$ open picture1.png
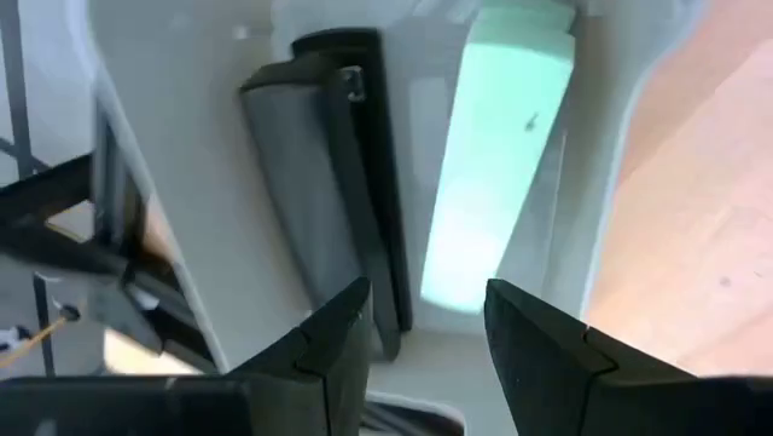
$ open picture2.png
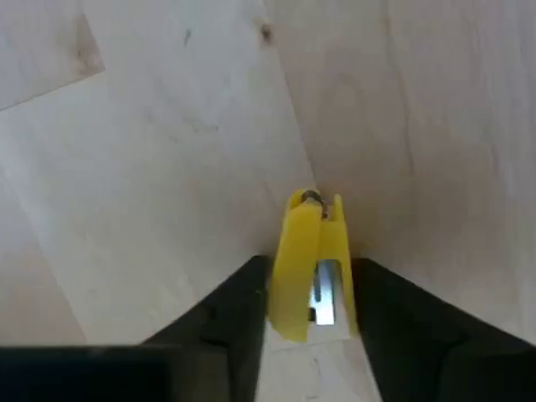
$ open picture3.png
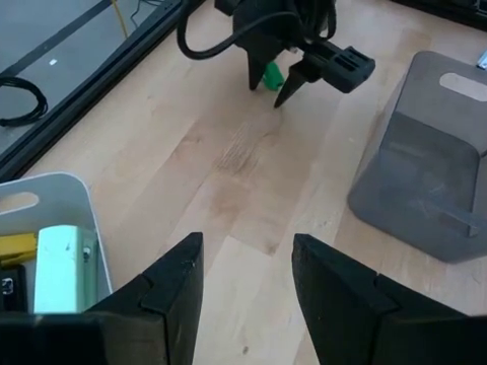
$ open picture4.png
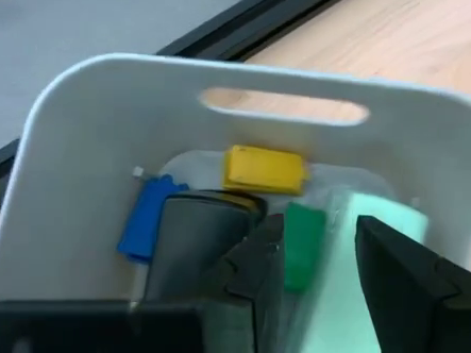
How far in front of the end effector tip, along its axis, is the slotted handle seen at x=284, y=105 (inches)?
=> Something like 3 in.
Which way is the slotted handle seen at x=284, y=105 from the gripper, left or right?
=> Looks like left.
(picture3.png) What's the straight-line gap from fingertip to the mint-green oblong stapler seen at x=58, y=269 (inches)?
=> The fingertips are 7 in from the mint-green oblong stapler seen at x=58, y=269.
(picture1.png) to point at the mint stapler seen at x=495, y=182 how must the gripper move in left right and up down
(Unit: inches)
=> Adjust 1 in right and 1 in up.
